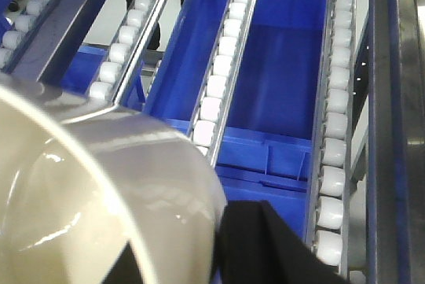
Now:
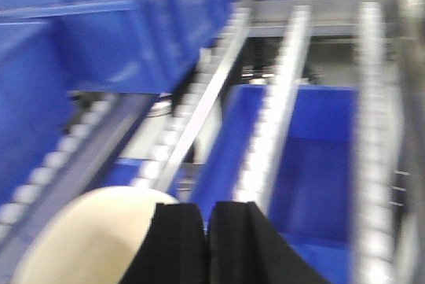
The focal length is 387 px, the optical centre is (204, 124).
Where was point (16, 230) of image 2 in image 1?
out of view
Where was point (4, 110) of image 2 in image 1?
out of view
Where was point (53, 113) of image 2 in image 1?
out of view
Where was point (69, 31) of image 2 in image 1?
out of view
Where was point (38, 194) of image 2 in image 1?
out of view
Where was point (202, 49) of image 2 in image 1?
out of view
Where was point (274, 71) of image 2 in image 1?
out of view
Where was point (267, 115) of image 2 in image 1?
[233, 9]
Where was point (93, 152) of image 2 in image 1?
[40, 50]
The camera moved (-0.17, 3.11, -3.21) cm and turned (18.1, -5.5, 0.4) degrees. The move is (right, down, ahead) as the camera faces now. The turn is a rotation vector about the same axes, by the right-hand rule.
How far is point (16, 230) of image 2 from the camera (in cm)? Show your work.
Match in image 1: out of view, so can't triangulate
Estimated depth ≈ 49.6 cm
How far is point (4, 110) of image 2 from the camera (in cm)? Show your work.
Match in image 1: out of view, so can't triangulate
Estimated depth ≈ 54.8 cm
